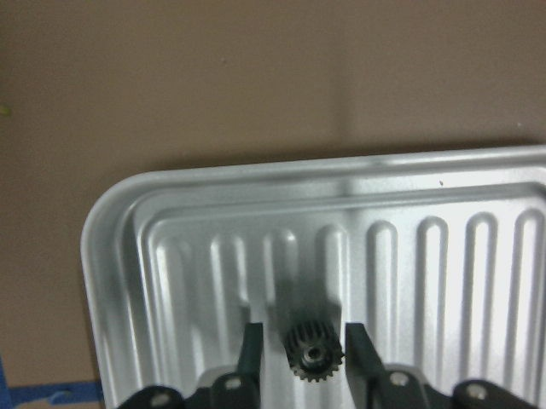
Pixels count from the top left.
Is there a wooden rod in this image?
No.
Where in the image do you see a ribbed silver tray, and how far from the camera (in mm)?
112,231, 146 mm
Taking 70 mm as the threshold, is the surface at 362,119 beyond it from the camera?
Yes.
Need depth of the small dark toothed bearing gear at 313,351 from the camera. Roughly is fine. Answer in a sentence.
The small dark toothed bearing gear at 313,351 sits about 139 mm away.
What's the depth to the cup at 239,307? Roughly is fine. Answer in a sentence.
This photo doesn't show any cup.
